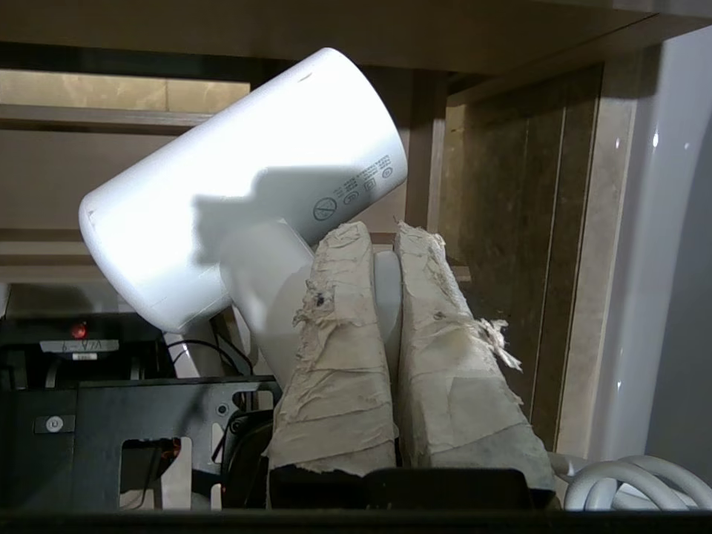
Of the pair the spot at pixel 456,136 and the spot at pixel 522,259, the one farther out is the spot at pixel 456,136.
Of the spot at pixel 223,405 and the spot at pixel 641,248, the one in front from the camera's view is the spot at pixel 223,405.
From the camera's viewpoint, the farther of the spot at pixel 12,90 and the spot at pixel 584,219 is the spot at pixel 12,90.
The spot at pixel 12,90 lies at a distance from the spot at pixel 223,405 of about 66.0 cm.
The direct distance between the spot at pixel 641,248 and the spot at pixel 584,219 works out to 7.2 cm.
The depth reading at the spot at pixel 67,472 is 37.0 cm.
